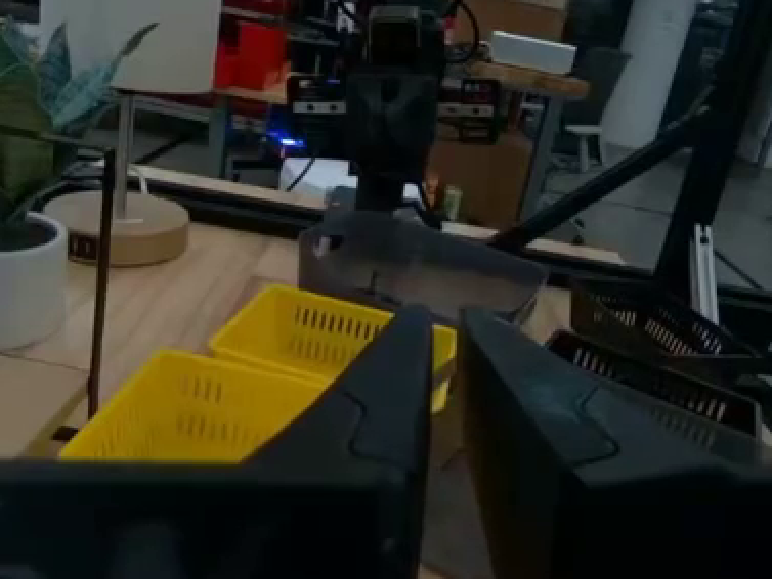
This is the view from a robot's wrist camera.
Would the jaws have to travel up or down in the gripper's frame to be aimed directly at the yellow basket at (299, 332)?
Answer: down
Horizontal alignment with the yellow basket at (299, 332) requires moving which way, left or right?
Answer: left
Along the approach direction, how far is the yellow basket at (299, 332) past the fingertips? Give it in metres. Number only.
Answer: 0.369
